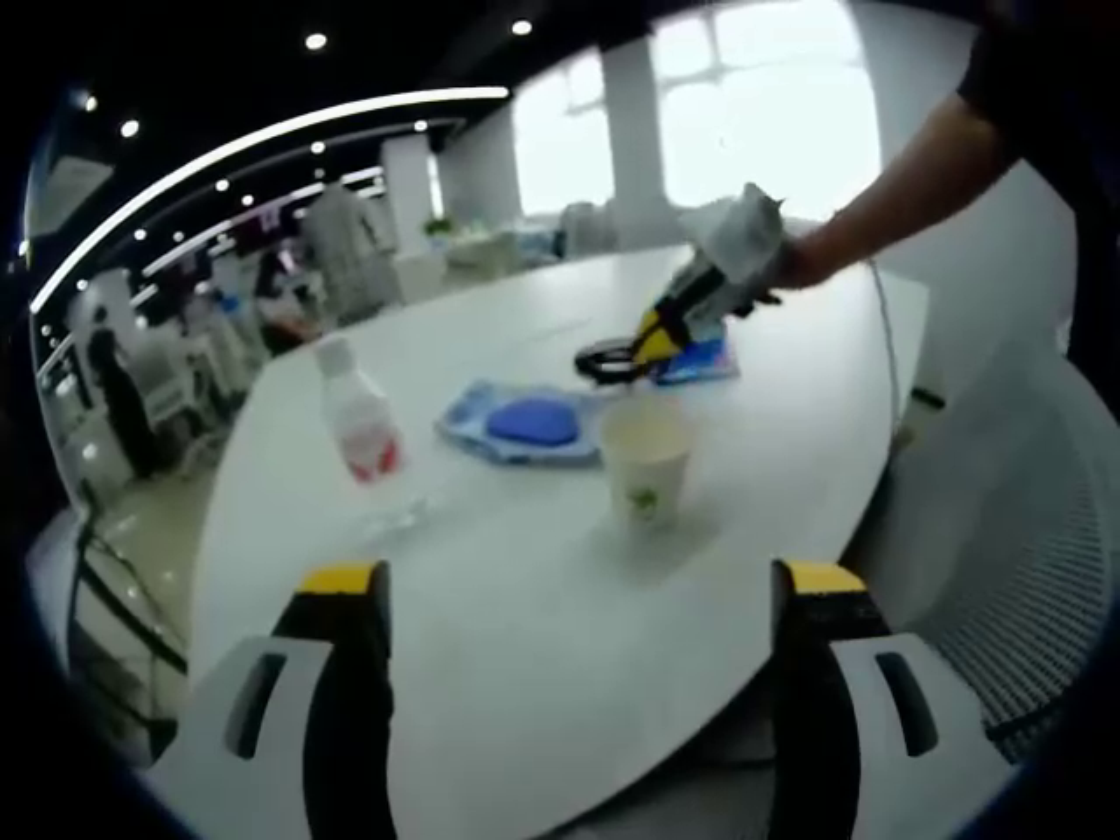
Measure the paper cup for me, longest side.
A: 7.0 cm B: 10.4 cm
B: 10.4 cm

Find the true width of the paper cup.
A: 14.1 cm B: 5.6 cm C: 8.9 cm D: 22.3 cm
B: 5.6 cm

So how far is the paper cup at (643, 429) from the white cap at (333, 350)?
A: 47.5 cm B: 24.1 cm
B: 24.1 cm

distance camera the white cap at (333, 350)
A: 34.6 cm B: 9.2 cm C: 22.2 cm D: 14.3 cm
C: 22.2 cm

